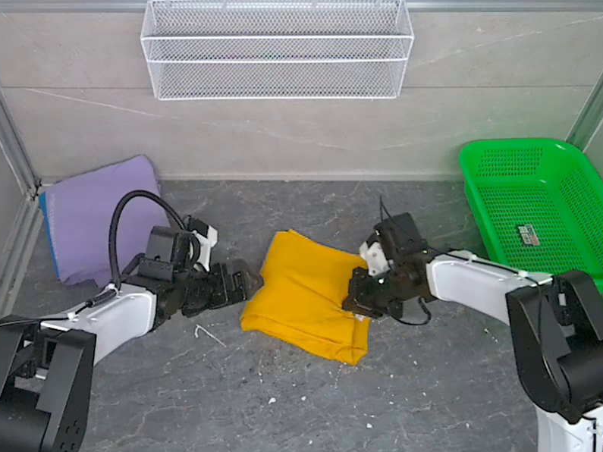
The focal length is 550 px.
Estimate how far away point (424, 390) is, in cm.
92.5
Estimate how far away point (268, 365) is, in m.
0.952
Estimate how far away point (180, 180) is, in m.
1.237
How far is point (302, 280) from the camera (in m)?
1.021
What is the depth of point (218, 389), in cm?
92.5
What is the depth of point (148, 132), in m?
1.161
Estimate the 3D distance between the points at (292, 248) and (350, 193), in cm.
22.7
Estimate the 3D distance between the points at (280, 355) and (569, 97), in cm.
76.8
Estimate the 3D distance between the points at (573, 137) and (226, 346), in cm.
84.6
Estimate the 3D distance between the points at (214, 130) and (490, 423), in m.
0.756
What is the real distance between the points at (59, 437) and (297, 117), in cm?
81.7
